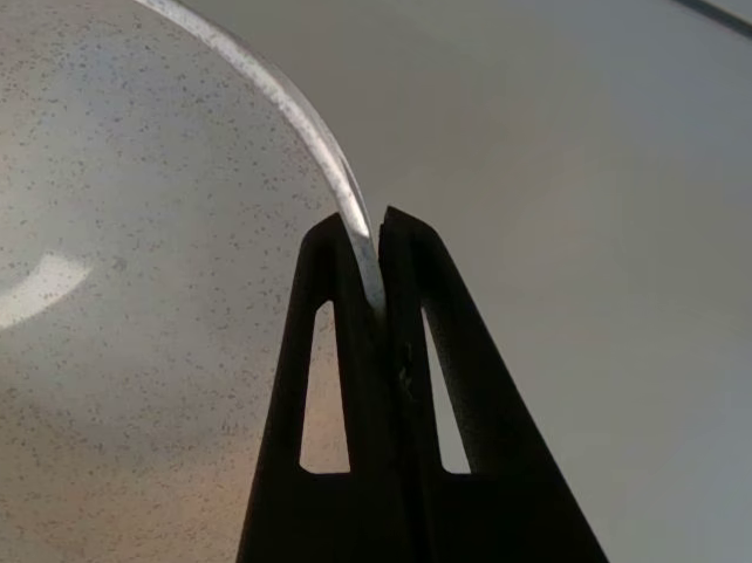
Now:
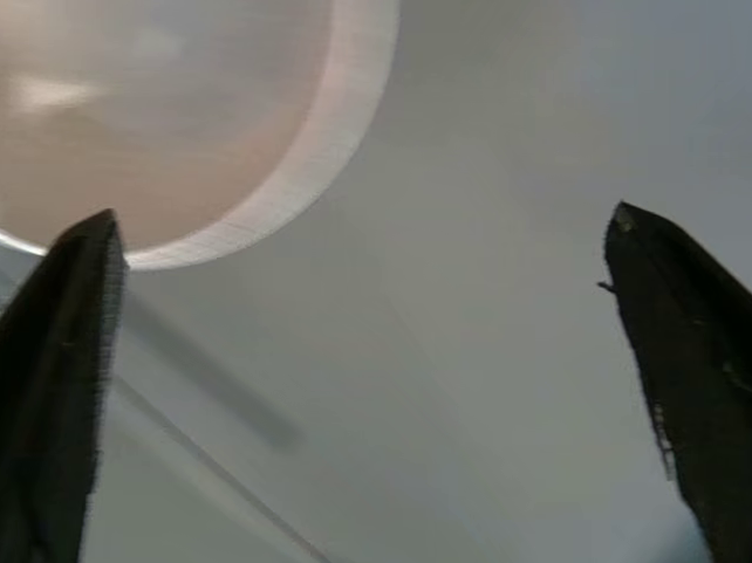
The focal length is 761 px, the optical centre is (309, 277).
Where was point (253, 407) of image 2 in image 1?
hidden
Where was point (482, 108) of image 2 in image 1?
[449, 226]
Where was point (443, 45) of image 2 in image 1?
[409, 152]
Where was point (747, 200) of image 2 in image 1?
[741, 357]
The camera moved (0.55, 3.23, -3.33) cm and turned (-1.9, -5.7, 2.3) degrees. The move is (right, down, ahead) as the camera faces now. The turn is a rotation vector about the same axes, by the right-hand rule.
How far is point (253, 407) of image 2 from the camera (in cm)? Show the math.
Match in image 1: hidden, so can't triangulate
Depth by eye ≈ 37.1 cm
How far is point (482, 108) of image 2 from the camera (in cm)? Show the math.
Match in image 1: (449, 226)
Lens distortion: small
Corrected for the turn = (449, 226) rotated by (1.9, 5.7, -2.3) degrees = (527, 192)
Disparity in y = 192 - 108 = 84 px
Pixels from centre = 192 - 277 = -85 px
Depth = (focal length · move down - pixels from centre · move ahead) / disparity = (761 · 3.23 - (-85) · (-3.33)) / 84 = (2458.03 - 283.05) / 84 = 2174.98 / 84 = 25.9 cm
